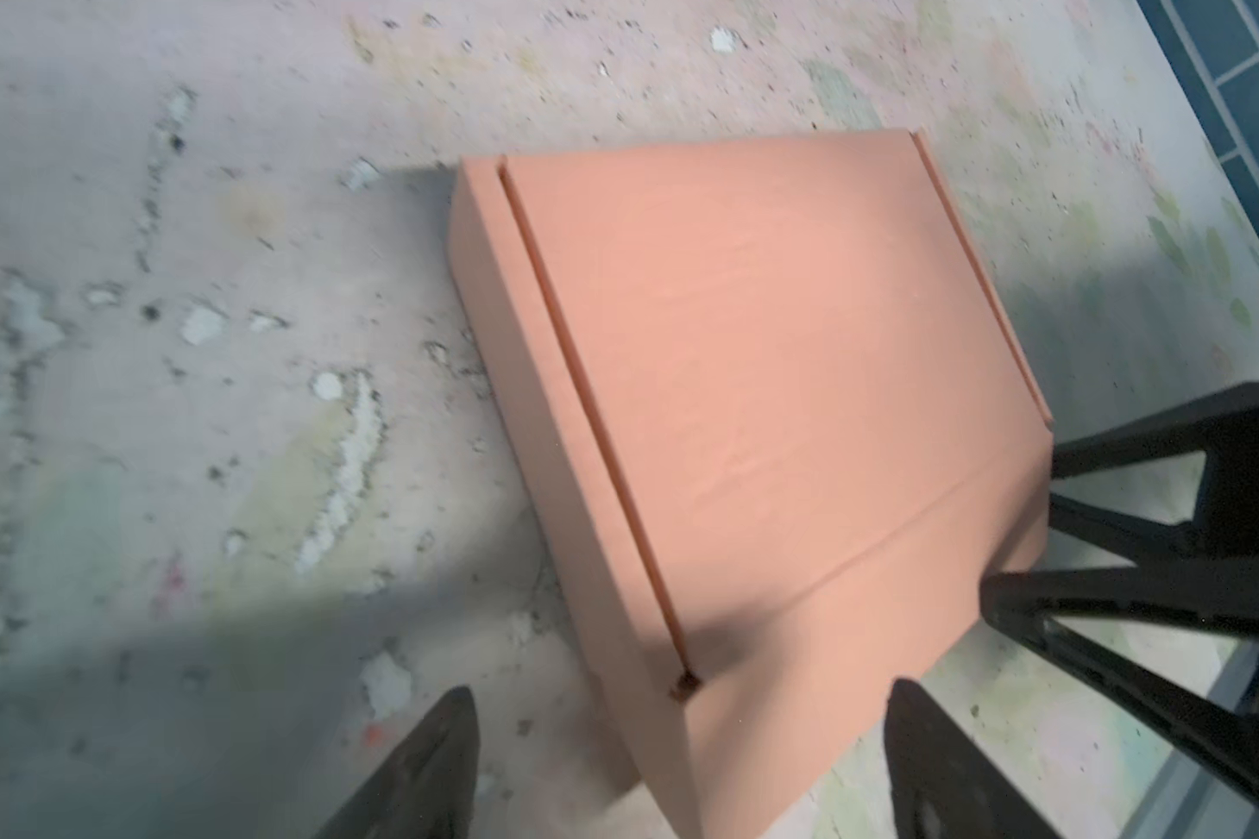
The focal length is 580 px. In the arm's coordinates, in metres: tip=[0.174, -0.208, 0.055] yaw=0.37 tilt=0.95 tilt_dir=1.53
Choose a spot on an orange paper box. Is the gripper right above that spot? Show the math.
Orange paper box: at (777, 421)
Where the gripper would land: (641, 703)
Gap right in the image ≈ 0.031 m
Gap up in the image ≈ 0.051 m
Image right, in the arm's axes = (cos(yaw), sin(yaw)) = (cos(0.37), sin(0.37)) = (0.932, 0.362)
Image up, in the arm's axes = (-sin(yaw), cos(yaw)) = (-0.362, 0.932)
Move = gap right × image right + gap up × image up = 0.031 × (0.932, 0.362) + 0.051 × (-0.362, 0.932) = (0.010, 0.059) m
Goal = tip + move = (0.174, -0.208) + (0.010, 0.059) = (0.184, -0.149) m
Length of the move = √(0.010² + 0.059²) = 0.060 m
Lined up (within 0.02 m)? 0.060 ≥ 0.02, so no
